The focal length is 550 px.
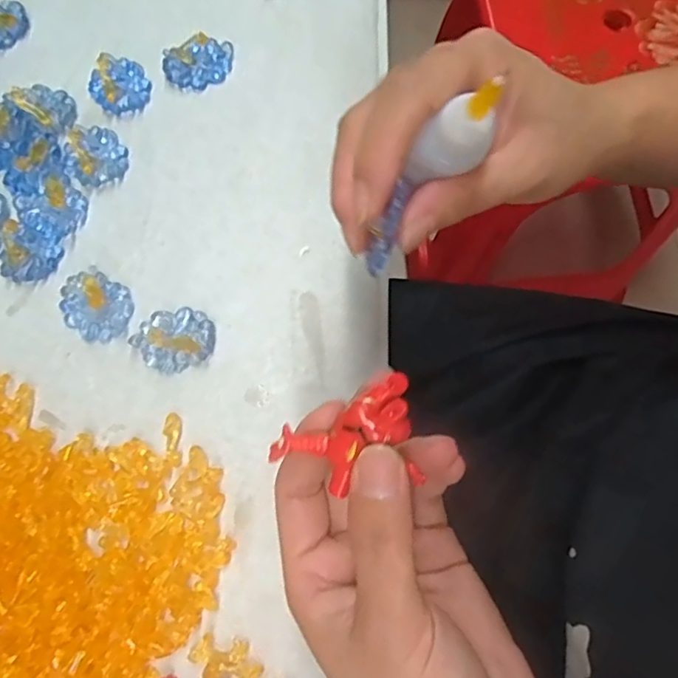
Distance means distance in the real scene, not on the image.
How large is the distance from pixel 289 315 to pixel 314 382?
3.6 centimetres

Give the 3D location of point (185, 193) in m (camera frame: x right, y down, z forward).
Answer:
(-0.080, -0.076, 0.287)

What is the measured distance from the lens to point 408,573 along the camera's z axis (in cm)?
15.5

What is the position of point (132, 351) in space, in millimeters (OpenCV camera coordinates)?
(-99, 6, 263)

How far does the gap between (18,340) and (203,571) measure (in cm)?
14.2

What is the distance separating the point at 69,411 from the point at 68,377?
0.017 metres

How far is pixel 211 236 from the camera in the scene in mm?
279

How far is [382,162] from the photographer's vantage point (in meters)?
0.167

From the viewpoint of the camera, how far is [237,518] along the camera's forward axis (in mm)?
242

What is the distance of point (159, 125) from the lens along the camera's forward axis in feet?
0.981

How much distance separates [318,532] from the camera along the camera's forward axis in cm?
18.8

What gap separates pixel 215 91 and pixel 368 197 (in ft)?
0.597

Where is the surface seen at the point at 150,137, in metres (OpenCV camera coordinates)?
(-0.102, -0.109, 0.296)

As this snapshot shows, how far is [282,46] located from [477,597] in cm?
29.5

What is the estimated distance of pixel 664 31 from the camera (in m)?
0.606

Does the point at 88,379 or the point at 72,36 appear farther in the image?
the point at 72,36

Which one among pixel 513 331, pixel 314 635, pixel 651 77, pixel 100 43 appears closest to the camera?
pixel 314 635

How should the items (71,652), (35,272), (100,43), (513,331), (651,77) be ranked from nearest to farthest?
1. (71,652)
2. (651,77)
3. (35,272)
4. (100,43)
5. (513,331)

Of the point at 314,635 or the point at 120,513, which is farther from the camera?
the point at 120,513

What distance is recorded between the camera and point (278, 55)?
0.311m

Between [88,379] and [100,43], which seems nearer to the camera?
[88,379]

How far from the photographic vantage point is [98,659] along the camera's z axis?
21.7 cm

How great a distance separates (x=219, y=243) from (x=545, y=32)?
526mm
